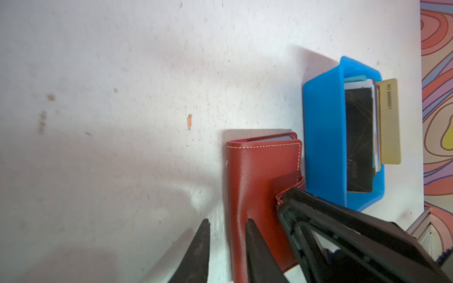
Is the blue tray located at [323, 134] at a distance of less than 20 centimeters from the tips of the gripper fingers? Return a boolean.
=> true
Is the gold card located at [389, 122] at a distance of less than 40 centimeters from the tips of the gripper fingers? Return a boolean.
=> true
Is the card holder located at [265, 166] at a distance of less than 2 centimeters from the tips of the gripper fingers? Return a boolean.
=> false
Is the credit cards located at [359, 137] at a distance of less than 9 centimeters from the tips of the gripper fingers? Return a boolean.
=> false
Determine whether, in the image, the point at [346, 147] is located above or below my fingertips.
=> above
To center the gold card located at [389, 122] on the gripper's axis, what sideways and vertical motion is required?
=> 17.6 centimeters to the right and 2.6 centimeters up
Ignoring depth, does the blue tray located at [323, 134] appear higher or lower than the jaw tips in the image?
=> higher
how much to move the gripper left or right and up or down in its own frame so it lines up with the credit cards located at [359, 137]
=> 12.7 centimeters to the right and 2.2 centimeters up
